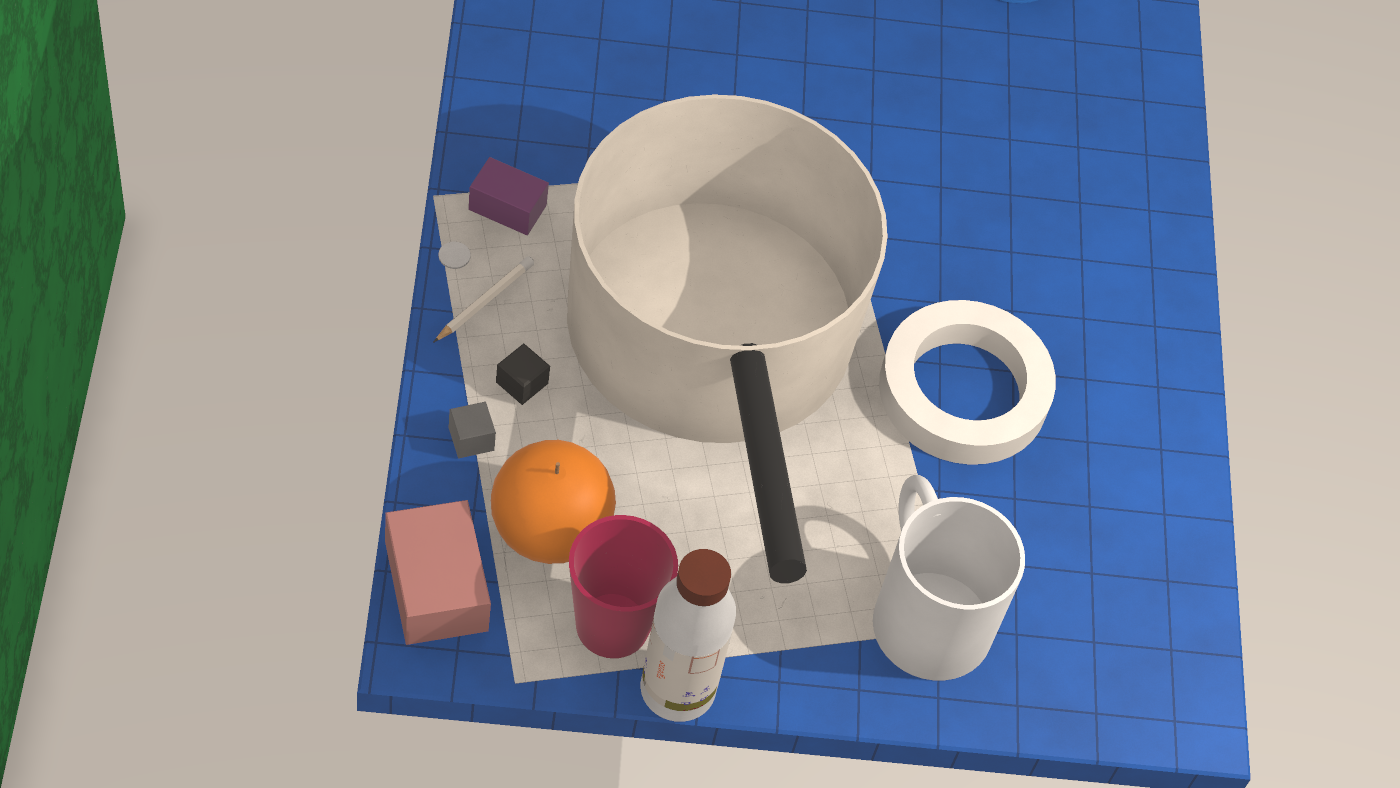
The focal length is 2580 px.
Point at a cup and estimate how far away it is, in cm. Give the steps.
Position in the image: (619, 578)
Edges: (623, 515), (623, 656)
Size in pixels = 656 - 515 = 141 px
Actual size ≈ 8.9 cm
Distance from the camera = focal length × actual size / size in pixels = 2580 × 8.9 / 141 = 162.9 cm
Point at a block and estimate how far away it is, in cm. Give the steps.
Position in the image: (437, 572)
Edges: (424, 507), (450, 637)
Size in pixels = √((450 - 424)² + (637 - 507)²) = 133 px
Actual size ≈ 8.1 cm
Distance from the camera = focal length × actual size / size in pixels = 2580 × 8.1 / 133 = 157.1 cm
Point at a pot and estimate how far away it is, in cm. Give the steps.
Position in the image: (724, 269)
Edges: (568, 291), (848, 360)
Size in pixels = √((848 - 568)² + (360 - 291)²) = 288 px
Actual size ≈ 18.5 cm
Distance from the camera = focal length × actual size / size in pixels = 2580 × 18.5 / 288 = 165.7 cm
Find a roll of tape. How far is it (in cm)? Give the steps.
Position in the image: (946, 427)
Edges: (885, 355), (1048, 409)
Size in pixels = √((1048 - 885)² + (409 - 355)²) = 172 px
Actual size ≈ 11.2 cm
Distance from the camera = focal length × actual size / size in pixels = 2580 × 11.2 / 172 = 168.0 cm
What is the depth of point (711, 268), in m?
1.747
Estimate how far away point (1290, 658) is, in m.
2.495
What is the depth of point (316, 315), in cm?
258.5
